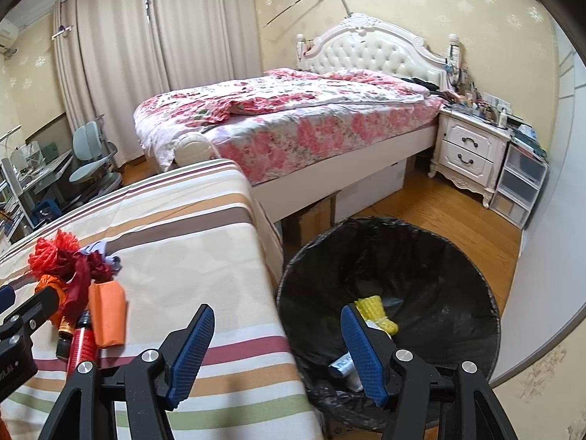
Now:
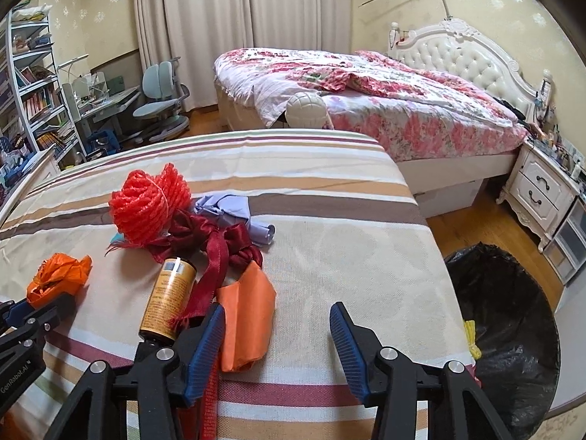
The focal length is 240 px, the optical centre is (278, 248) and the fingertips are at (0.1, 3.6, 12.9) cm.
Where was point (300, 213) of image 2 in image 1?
[142, 242]
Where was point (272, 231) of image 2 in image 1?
[117, 260]
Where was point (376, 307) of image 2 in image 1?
[175, 298]
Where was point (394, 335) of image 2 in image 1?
[185, 318]
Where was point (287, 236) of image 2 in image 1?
[129, 261]
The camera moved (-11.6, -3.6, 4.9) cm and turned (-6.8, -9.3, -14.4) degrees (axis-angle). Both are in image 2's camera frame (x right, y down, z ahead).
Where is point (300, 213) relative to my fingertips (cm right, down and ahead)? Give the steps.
In image 1: (142, 242)
Lens distortion: too large to triangulate
Depth ≈ 19.0 cm
Right of the camera = (x - centre x) × depth / focal length = (300 - 278) × 19.0 / 240 = 1.7 cm
Down from the camera = (y - centre y) × depth / focal length = (213 - 248) × 19.0 / 240 = -2.8 cm
Offset = (right, down, depth) - fingertips = (1.7, -2.8, 19.0) - (0.1, 3.6, 12.9) = (1.6, -6.4, 6.1) cm
Would closing now pinch that exact spot? no
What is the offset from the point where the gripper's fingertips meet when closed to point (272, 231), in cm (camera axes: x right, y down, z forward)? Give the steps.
In image 1: (117, 260)
Lens distortion: too large to triangulate
Depth ≈ 16.9 cm
Right of the camera = (x - centre x) × depth / focal length = (272 - 278) × 16.9 / 240 = -0.4 cm
Down from the camera = (y - centre y) × depth / focal length = (231 - 248) × 16.9 / 240 = -1.2 cm
Offset = (right, down, depth) - fingertips = (-0.4, -1.2, 16.9) - (0.1, 3.6, 12.9) = (-0.5, -4.8, 4.0) cm
Would closing now pinch that exact spot? no
